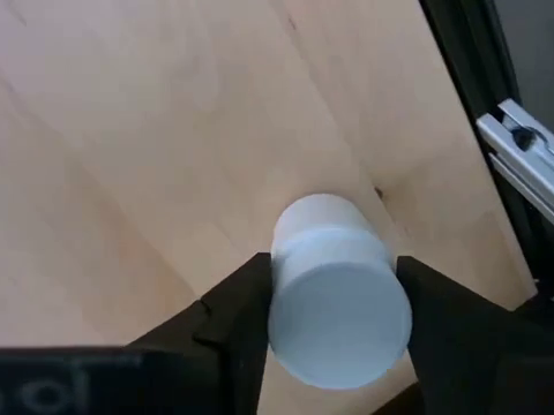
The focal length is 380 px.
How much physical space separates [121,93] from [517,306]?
0.248m

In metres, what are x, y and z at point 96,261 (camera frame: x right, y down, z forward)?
(-0.074, 0.022, 0.160)

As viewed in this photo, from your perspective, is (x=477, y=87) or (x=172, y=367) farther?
(x=477, y=87)

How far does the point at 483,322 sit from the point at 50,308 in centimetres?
16.5

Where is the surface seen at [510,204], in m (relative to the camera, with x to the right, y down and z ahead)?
(0.129, -0.002, 0.196)

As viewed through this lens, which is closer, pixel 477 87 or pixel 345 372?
pixel 345 372

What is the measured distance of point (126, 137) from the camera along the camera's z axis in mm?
148

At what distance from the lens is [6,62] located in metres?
0.133

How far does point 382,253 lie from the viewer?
101 mm

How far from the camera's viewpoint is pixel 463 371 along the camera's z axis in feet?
0.226

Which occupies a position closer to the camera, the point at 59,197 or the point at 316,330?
the point at 316,330

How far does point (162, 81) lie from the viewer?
0.471 feet

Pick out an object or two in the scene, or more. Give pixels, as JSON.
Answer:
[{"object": "black frame rail", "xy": [474, 69]}]

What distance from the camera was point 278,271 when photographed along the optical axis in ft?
0.334

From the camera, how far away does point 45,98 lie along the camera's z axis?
139 millimetres

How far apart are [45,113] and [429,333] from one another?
14.6 cm

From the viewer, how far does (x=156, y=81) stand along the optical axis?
0.470 ft
